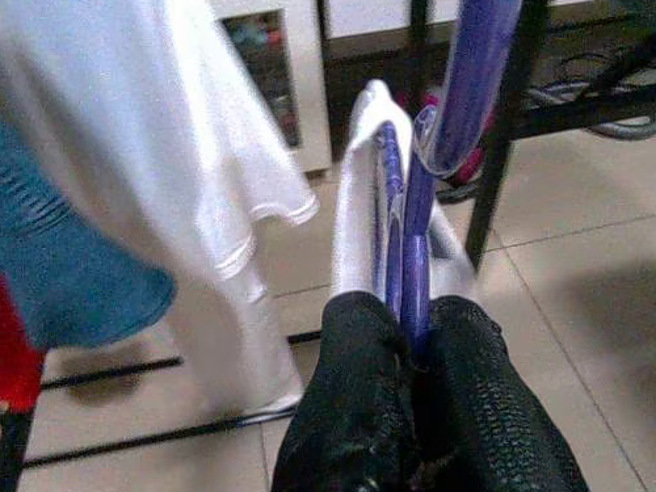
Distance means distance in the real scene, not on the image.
the spot at pixel (33, 436) ↔ the spot at pixel (263, 450) distance: 365 millimetres
farther item, the spot at pixel (449, 377) vs the spot at pixel (263, 450): the spot at pixel (263, 450)
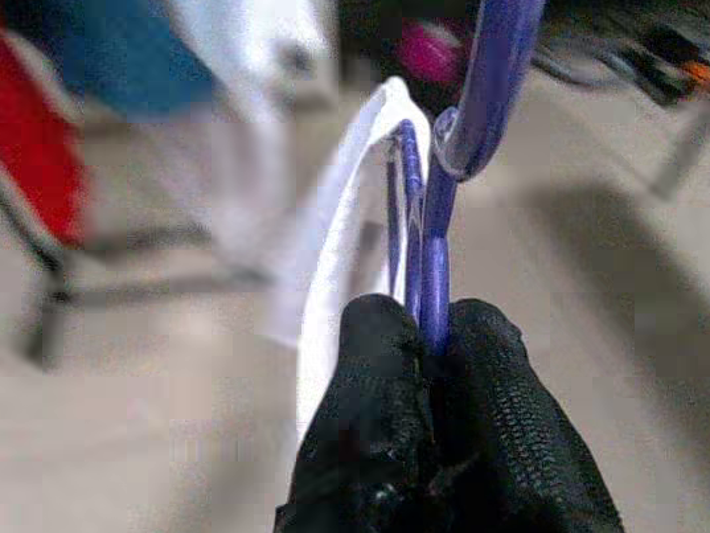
the spot at pixel (62, 155) ↔ the spot at pixel (448, 500) distance: 878 millimetres
farther item, the spot at pixel (119, 396) vs the spot at pixel (448, 500): the spot at pixel (119, 396)
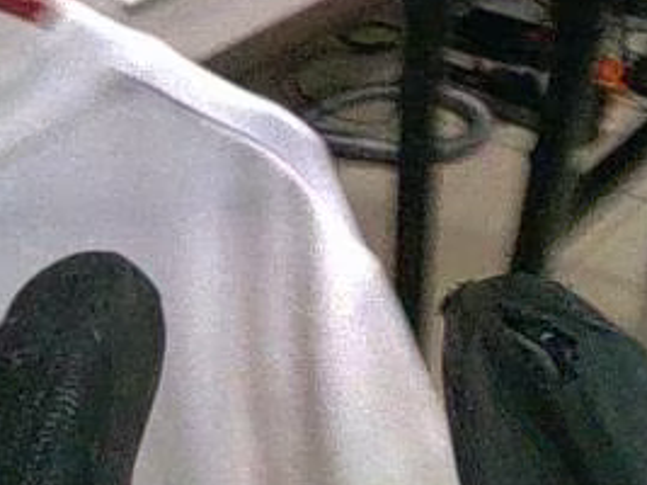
the spot at pixel (30, 195) ↔ the spot at pixel (616, 401) distance: 210 millimetres
farther item, the spot at pixel (30, 195) vs the spot at pixel (78, 270): the spot at pixel (30, 195)
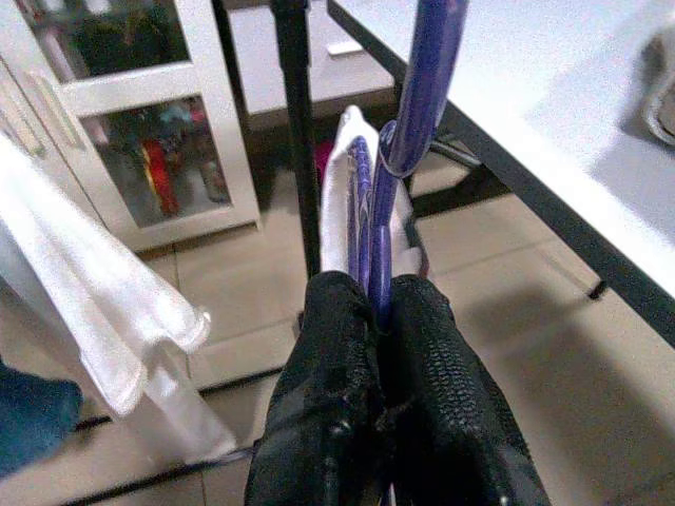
the spot at pixel (185, 79) ↔ the spot at pixel (71, 55) distance: 199 millimetres
farther item, the spot at pixel (237, 89) vs the spot at pixel (76, 230): the spot at pixel (237, 89)
